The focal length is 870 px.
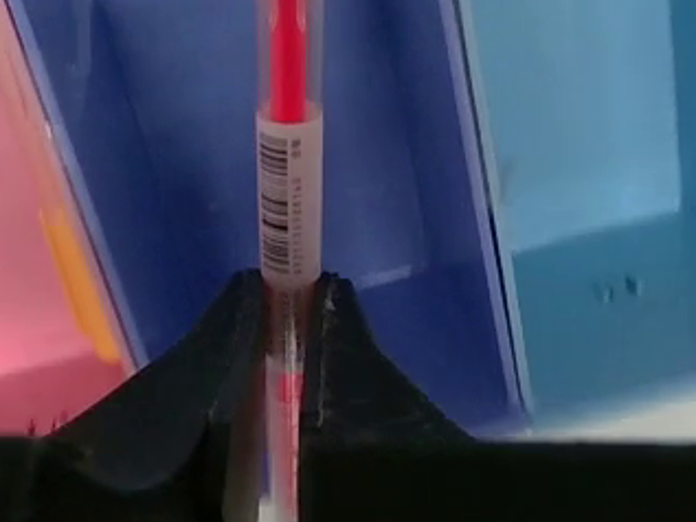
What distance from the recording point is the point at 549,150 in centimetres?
23.8

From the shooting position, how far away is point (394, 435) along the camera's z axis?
8.1 centimetres

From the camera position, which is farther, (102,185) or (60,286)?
(60,286)

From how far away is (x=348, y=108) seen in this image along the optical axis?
22.5cm

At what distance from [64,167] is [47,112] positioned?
0.01m

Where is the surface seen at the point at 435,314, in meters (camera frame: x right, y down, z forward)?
(0.023, 0.014, 0.226)

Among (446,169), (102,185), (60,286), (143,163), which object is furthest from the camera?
(60,286)

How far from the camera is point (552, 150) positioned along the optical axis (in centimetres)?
23.8

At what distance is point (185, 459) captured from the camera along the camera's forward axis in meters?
0.07

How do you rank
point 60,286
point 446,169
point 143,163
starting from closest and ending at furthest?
point 446,169 → point 143,163 → point 60,286

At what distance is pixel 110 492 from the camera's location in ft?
0.15

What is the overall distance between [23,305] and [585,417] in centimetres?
15.0

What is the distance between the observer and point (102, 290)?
0.17 metres

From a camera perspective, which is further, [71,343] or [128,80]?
[71,343]

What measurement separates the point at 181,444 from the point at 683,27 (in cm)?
19.2

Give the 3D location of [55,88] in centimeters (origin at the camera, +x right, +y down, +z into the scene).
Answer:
(-5.2, -3.1, 15.0)

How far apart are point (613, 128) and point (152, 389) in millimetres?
180

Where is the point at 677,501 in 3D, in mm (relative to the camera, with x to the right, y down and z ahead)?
(12, 9, 34)

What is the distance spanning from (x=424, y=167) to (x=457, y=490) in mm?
189

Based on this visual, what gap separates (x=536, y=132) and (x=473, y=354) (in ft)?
0.22

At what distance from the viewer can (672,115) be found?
238mm

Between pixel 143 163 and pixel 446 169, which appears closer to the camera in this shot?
pixel 446 169

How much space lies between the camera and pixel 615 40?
227 mm
